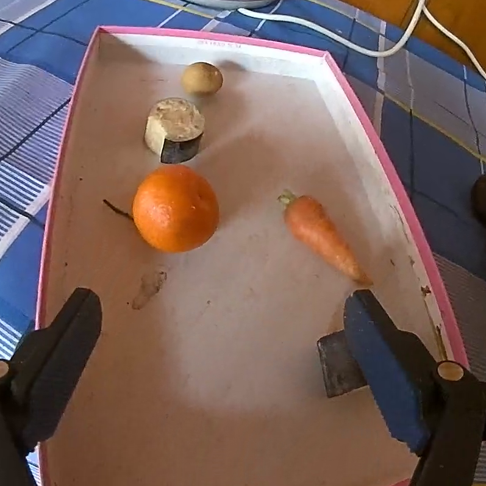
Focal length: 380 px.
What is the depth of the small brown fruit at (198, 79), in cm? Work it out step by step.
Real span ≈ 2.9 cm
Endpoints: (180, 79), (223, 79)
Span in pixels = 223 - 180 = 43 px
Depth = focal length × real span / span in pixels = 380 × 2.9 / 43 = 25.6 cm
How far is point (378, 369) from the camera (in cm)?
8.2
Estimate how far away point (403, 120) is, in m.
0.311
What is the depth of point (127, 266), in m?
0.172
